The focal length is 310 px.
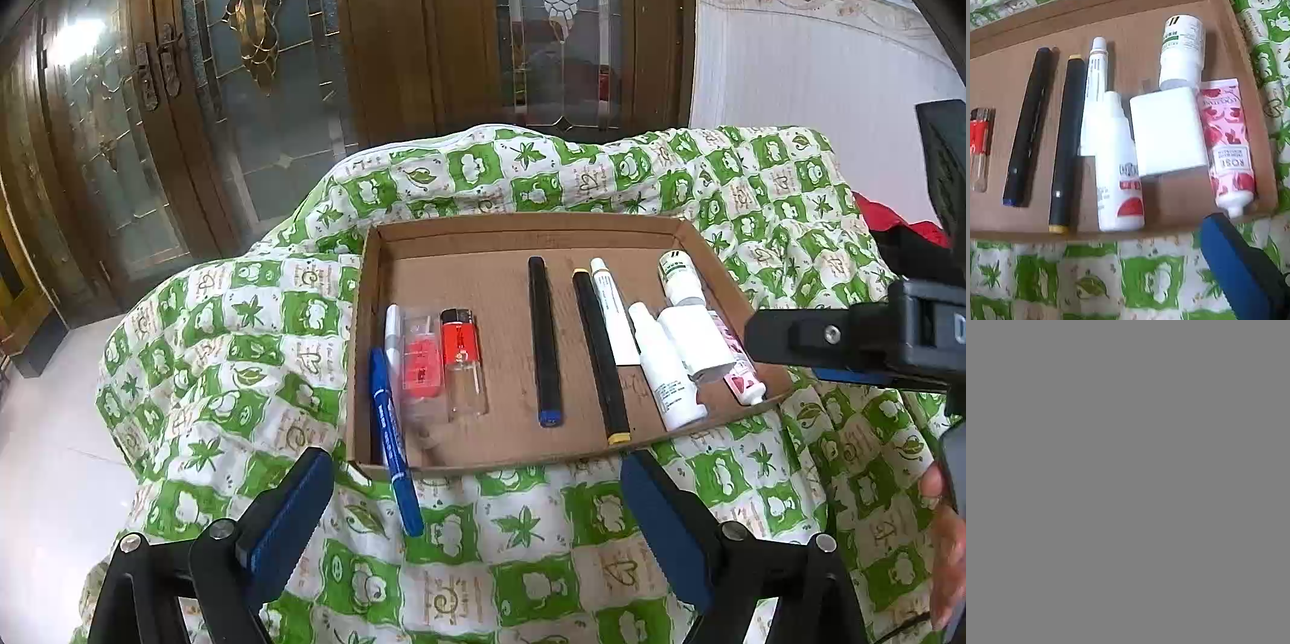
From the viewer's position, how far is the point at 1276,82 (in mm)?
215

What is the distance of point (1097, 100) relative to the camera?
235 millimetres

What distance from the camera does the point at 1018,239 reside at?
215 millimetres

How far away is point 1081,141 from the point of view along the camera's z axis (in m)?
0.234

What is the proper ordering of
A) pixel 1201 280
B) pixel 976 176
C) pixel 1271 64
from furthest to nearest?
pixel 976 176, pixel 1271 64, pixel 1201 280

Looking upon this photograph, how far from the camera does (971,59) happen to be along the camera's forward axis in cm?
30.5

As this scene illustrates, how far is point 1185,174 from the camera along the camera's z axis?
21.2cm

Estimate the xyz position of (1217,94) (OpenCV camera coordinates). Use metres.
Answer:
(0.066, -0.047, 0.223)

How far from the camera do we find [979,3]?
26.6 centimetres

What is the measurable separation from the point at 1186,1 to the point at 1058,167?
0.187 meters

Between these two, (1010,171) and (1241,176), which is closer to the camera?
(1241,176)

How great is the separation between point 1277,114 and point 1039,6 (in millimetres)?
226

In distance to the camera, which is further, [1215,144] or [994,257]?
[994,257]

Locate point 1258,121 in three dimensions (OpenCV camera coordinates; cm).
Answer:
(8.2, -2.2, 18.4)

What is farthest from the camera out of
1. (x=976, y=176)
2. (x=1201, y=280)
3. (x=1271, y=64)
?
(x=976, y=176)

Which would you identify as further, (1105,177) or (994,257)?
(994,257)

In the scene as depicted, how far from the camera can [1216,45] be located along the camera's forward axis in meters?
0.239

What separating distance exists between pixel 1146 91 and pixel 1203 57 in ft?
0.169

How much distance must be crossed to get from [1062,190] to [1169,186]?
3.00 inches

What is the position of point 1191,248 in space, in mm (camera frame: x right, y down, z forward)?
(42, 59, 199)

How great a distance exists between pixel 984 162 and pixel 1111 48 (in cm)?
15.2

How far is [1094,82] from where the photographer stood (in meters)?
0.239

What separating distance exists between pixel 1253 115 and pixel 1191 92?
0.045 m
